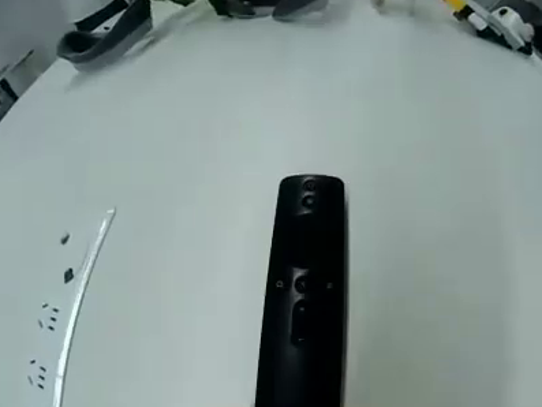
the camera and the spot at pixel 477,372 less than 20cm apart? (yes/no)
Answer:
Yes
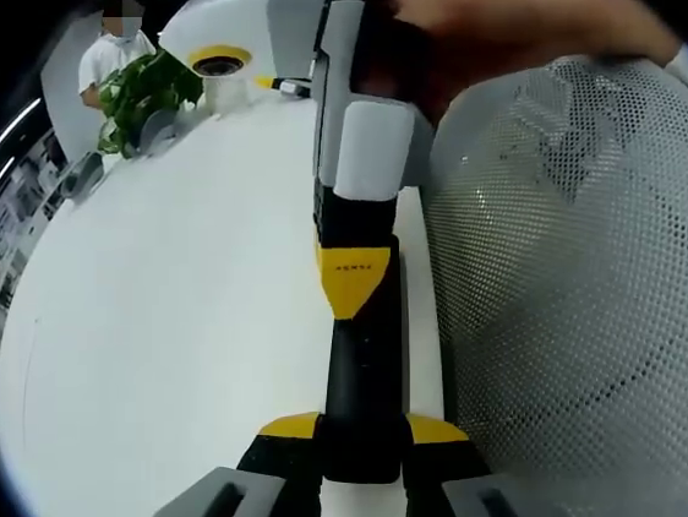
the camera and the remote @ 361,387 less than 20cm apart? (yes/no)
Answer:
Yes
